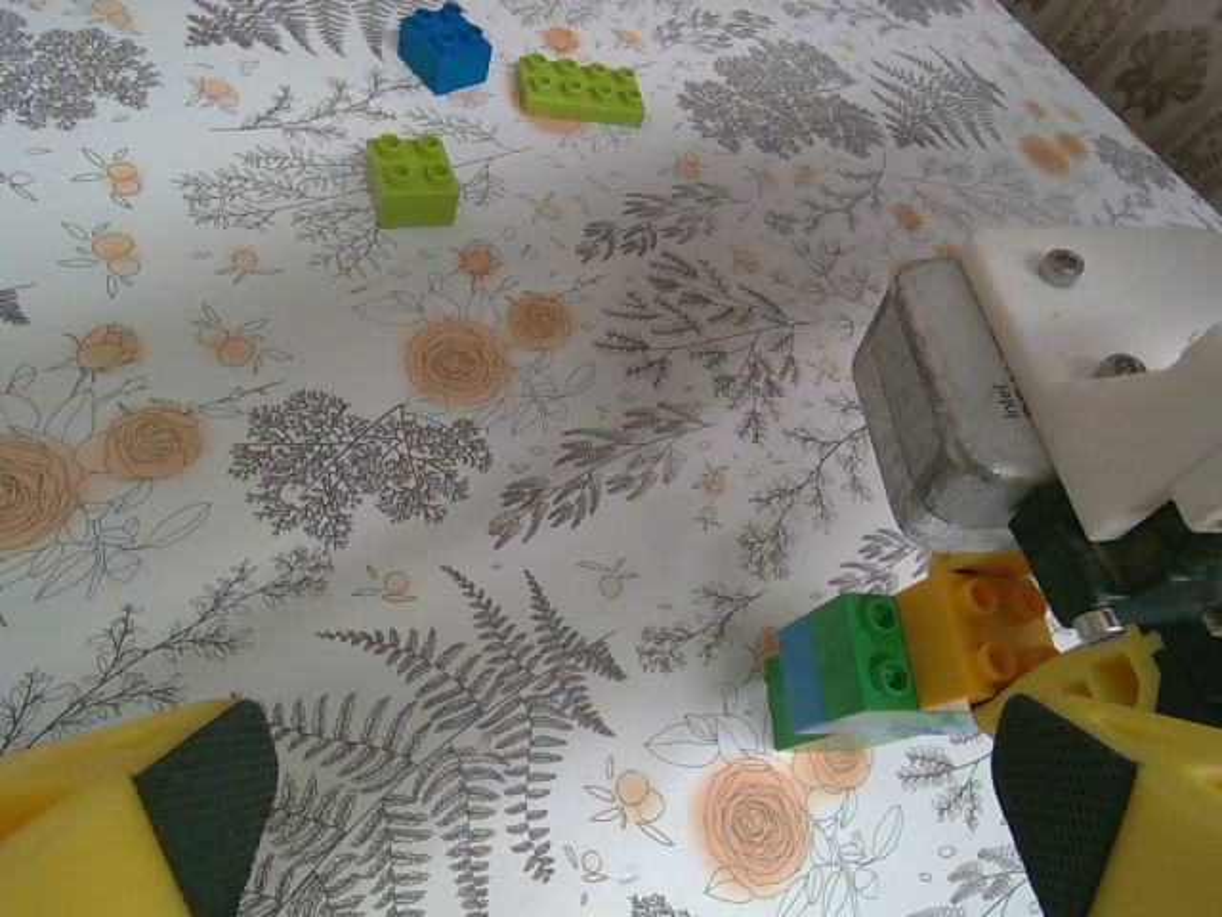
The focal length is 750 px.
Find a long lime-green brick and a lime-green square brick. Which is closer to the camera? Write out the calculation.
Long lime-green brick: pixel (581, 86), depth: about 37.1 cm
Lime-green square brick: pixel (415, 178), depth: about 30.1 cm
Compare the depths: 30.1 < 37.1
Answer: lime-green square brick
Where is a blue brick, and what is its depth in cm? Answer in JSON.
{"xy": [443, 44], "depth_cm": 34.0}
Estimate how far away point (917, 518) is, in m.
0.11
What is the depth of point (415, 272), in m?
0.30
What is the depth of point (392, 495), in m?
0.26
